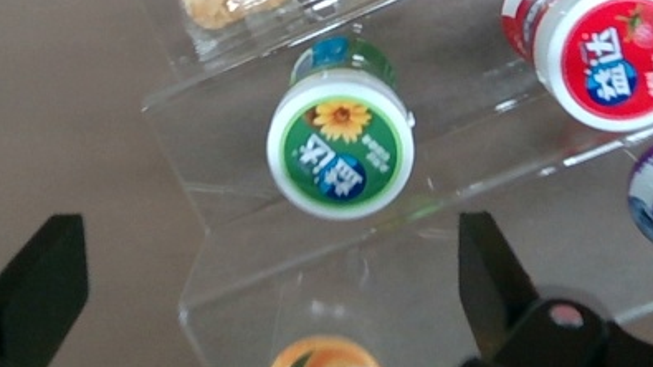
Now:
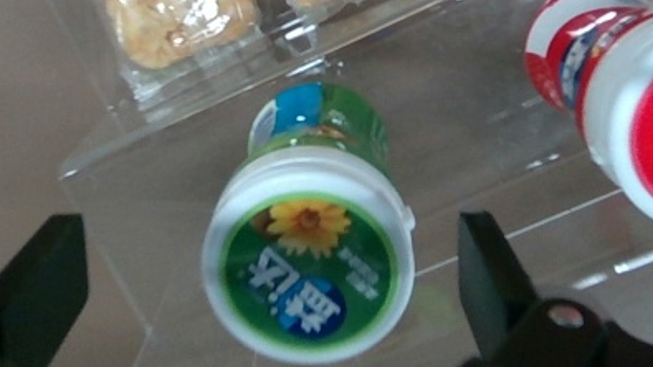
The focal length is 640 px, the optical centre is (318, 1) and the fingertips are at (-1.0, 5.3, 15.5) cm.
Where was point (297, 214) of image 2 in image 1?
[334, 111]
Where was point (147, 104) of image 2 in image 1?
[206, 57]
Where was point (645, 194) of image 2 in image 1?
[572, 102]
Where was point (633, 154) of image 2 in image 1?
[564, 74]
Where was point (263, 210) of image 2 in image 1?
[311, 108]
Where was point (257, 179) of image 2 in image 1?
[306, 88]
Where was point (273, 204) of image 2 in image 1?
[317, 104]
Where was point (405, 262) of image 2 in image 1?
[407, 147]
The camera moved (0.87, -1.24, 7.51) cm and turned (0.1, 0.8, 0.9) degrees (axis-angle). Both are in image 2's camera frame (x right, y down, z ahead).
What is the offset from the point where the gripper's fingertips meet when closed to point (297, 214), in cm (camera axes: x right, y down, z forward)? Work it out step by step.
In image 1: (334, 111)
Lens distortion: small
With the camera's turn undone = (334, 111) rotated by (-0.1, -0.8, -0.9) degrees = (327, 112)
Shift in y = 112 - 214 = -102 px
Pixels from centre = 112 - 1 = 111 px
Depth = (focal length × move down - pixels from centre × move ahead) / shift = (640 × (-1.24) - 111 × 7.51) / (-102) = (-793.6 - 833.61) / (-102) = -1627.21 / (-102) = 16.0 cm
Right of the camera = (x - centre x) × depth / focal length = (297 - 318) × 16.0 / 640 = -0.5 cm
Down from the camera = (y - centre y) × depth / focal length = (214 - 1) × 16.0 / 640 = 5.3 cm
From the fingertips = (right, down, depth) - fingertips = (-0.5, 5.3, 16.0) - (-1.0, 5.3, 15.5) = (0.5, 0.0, 0.5) cm
Between the fingers? maybe
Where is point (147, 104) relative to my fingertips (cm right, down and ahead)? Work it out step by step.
In image 1: (206, 57)
Lens distortion: small
With the camera's turn undone = (206, 57) rotated by (-0.1, -0.8, -0.9) degrees = (198, 60)
Shift in x = 198 - 147 = 51 px
Pixels from centre = 198 - 318 = -120 px
Depth = (focal length × move right - pixels from centre × move ahead) / shift = (640 × 0.87 - (-120) × 7.51) / 51 = (556.8 - (-901.2)) / 51 = 1458 / 51 = 28.6 cm
Right of the camera = (x - centre x) × depth / focal length = (147 - 318) × 28.6 / 640 = -7.6 cm
Down from the camera = (y - centre y) × depth / focal length = (104 - 1) × 28.6 / 640 = 4.6 cm
From the fingertips = (right, down, depth) - fingertips = (-7.6, 4.6, 28.6) - (-1.0, 5.3, 15.5) = (-6.6, -0.7, 13.1) cm
Between the fingers? no
